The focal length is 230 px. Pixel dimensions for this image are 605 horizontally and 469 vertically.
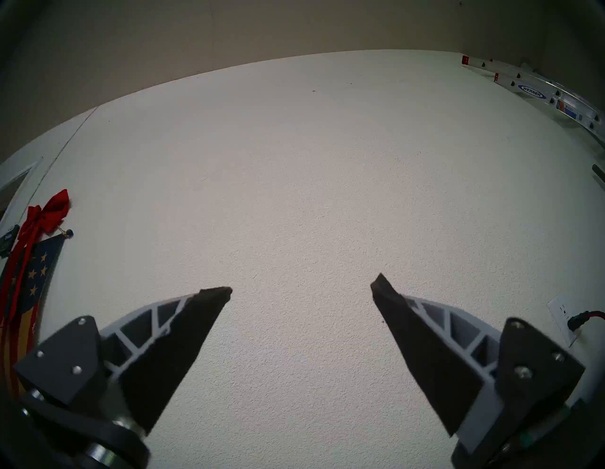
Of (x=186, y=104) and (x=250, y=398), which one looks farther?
(x=186, y=104)

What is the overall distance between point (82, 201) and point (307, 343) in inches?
33.52

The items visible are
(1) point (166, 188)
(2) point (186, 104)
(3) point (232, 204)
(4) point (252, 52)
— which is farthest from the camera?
(4) point (252, 52)

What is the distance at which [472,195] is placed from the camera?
1.839 feet

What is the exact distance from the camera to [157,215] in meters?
0.59

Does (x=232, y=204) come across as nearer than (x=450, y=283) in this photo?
No

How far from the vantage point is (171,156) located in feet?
2.54

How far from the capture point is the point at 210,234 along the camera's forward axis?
21.00 inches

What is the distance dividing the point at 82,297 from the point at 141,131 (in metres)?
0.82

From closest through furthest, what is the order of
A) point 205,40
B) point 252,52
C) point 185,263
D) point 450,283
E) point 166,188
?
point 450,283, point 185,263, point 166,188, point 205,40, point 252,52

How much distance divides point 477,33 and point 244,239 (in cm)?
275.9

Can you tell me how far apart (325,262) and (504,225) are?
45.6cm

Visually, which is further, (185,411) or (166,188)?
(166,188)

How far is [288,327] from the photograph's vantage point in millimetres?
388

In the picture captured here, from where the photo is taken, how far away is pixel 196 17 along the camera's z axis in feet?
3.94

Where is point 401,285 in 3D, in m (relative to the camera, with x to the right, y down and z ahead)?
(0.193, 0.104, 0.421)

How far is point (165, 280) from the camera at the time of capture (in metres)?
0.46

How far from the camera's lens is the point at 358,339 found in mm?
366

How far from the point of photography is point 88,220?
0.60 metres

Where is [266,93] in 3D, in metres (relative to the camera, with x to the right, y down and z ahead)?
(-0.166, -0.685, 1.102)

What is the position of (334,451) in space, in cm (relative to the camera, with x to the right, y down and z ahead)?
(4.9, 30.7, 26.7)

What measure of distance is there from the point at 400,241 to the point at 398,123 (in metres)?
0.56

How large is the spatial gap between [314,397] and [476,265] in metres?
0.40
